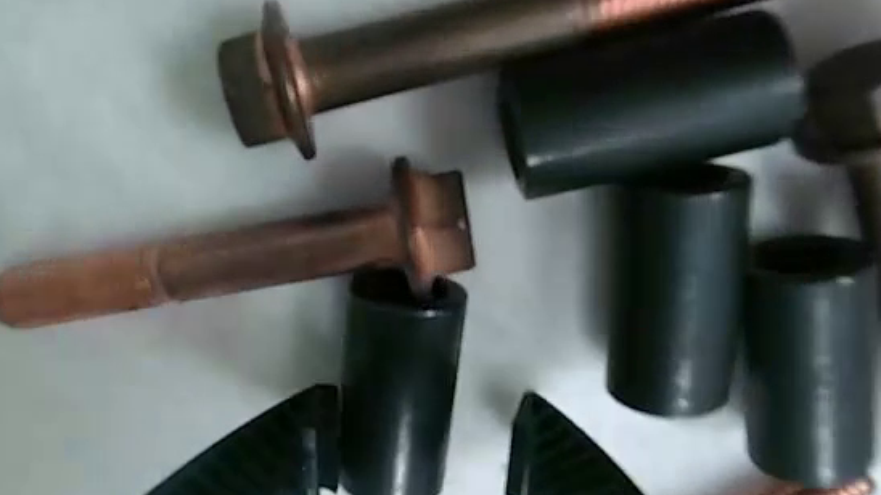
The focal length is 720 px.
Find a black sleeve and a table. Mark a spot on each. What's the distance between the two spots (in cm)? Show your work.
Black sleeve: pixel (402, 389), depth ≈ 13.2 cm
Table: pixel (47, 84), depth ≈ 13.8 cm
Difference in the image plane ≈ 8.8 cm
Depth difference = 13.8 - 13.2 = 0.6 cm
Distance = √(difference in the image plane² + depth difference²) = √(8.8² + 0.6²) = 8.8 cm
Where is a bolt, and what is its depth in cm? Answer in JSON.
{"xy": [230, 264], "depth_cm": 13.6}
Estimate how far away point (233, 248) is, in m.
0.137
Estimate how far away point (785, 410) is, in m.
0.131
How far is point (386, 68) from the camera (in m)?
0.123
